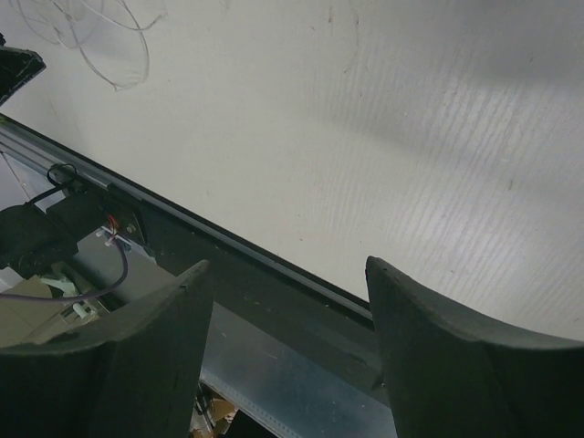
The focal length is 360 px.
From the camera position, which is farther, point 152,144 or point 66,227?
point 66,227

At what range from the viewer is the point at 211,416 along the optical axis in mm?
1019

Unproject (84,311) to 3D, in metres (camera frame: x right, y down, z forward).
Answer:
(-0.547, 0.238, 0.935)

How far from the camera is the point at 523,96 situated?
6.98 inches

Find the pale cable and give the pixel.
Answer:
(101,37)

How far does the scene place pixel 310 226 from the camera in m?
0.32

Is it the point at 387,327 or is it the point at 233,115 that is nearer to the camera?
the point at 387,327

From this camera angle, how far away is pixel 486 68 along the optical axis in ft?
0.59

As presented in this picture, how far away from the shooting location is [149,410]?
82mm

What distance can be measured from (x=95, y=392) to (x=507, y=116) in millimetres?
212

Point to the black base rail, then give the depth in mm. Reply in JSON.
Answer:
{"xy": [229, 265], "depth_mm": 437}

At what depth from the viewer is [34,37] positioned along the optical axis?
38.3 centimetres

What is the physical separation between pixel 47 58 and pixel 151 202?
192 millimetres

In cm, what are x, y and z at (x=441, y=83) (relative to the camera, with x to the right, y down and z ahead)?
(8.2, -7.6, 19.4)

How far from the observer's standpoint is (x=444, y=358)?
0.245 feet

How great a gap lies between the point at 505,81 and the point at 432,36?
0.04m

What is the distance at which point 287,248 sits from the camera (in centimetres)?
36.0

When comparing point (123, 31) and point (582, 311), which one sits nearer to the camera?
point (582, 311)
